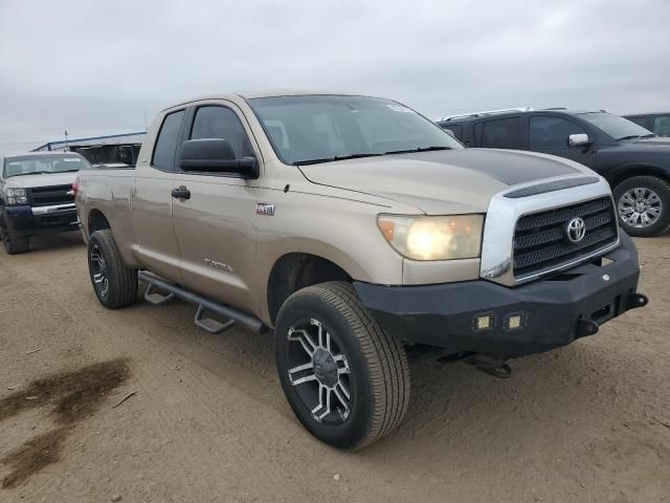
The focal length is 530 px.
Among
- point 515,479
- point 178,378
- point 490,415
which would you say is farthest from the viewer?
point 178,378

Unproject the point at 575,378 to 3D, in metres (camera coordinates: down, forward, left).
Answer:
(0.81, 3.40, -1.53)

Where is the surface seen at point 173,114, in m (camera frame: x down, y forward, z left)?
(-1.11, 4.34, 1.31)

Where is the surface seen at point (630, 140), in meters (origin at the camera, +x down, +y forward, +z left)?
(-1.64, 7.92, -4.38)

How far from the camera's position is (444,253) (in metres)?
2.34

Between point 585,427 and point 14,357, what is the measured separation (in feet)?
13.8

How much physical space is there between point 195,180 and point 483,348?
2281 millimetres

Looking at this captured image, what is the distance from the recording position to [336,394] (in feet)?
9.01

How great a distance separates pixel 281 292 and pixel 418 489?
1.32 meters

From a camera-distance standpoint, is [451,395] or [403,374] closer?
[403,374]

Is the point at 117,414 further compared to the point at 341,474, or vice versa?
the point at 117,414

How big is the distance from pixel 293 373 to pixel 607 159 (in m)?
6.65

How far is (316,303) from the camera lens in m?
2.62

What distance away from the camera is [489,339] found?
2.28 metres

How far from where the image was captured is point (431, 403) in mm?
3205

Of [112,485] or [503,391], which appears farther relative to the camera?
[503,391]

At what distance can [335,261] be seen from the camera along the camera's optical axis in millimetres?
2580

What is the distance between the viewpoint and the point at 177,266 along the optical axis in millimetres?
3969

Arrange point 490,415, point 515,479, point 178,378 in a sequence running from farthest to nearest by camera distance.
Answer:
1. point 178,378
2. point 490,415
3. point 515,479

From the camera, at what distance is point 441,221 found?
7.69 ft

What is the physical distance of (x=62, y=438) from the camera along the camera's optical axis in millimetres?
3037

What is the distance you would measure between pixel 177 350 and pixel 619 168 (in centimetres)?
656

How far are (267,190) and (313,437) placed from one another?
1.39 meters
